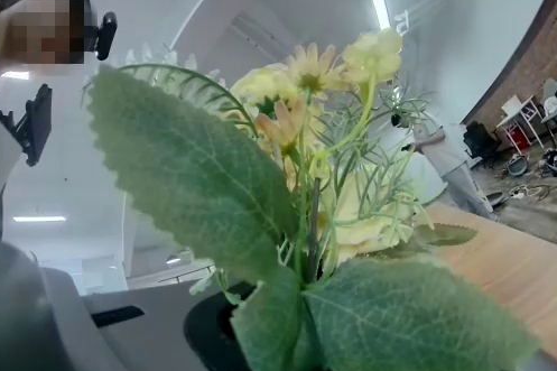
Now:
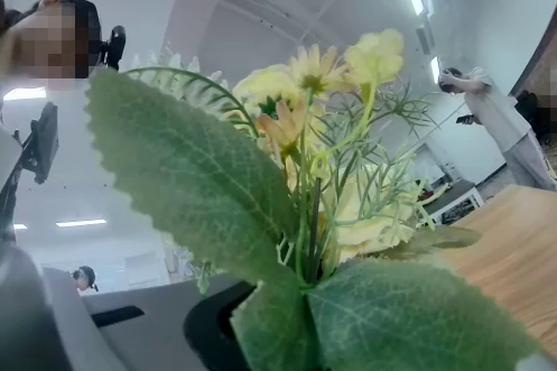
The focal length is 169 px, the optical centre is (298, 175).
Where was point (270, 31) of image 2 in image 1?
[254, 49]
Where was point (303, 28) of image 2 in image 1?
[283, 51]
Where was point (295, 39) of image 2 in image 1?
[274, 59]
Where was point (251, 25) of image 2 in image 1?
[237, 40]
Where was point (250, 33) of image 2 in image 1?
[235, 47]
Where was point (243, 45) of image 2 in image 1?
[227, 58]
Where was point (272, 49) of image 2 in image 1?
[253, 65]
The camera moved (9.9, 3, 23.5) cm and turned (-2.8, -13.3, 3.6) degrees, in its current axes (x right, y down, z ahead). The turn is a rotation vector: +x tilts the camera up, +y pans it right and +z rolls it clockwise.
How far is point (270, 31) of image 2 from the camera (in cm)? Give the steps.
Same point in image 1: (254, 49)
Lens distortion: too large to triangulate
Depth by eye ≈ 180.2 cm
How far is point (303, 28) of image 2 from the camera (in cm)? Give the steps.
Same point in image 1: (283, 51)
Lens distortion: too large to triangulate
Depth by eye ≈ 189.7 cm
